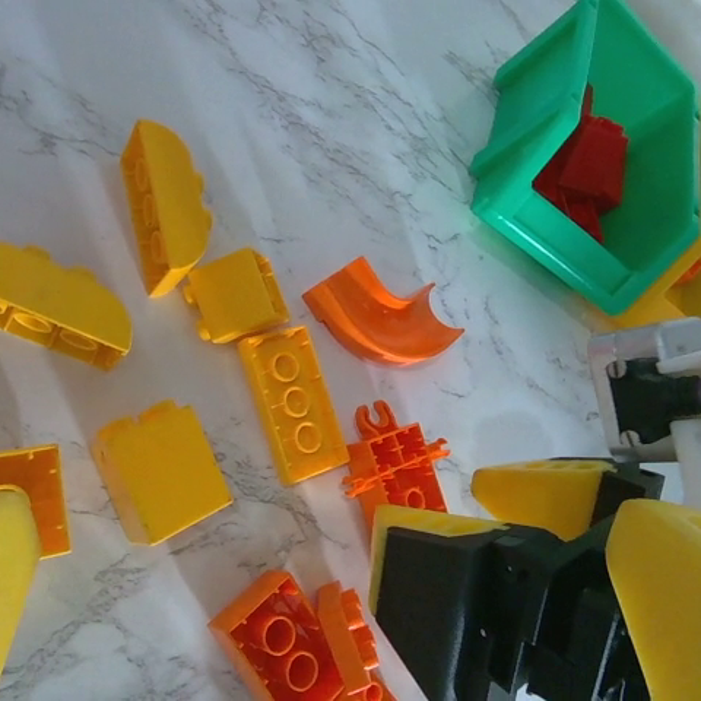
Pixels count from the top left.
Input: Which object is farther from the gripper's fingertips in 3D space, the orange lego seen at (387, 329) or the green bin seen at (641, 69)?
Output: The green bin
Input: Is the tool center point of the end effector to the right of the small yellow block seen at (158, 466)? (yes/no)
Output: Yes
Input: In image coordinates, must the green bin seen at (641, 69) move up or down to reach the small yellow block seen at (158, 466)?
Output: Down
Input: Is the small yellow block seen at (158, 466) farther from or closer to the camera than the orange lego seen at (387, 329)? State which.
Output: Closer
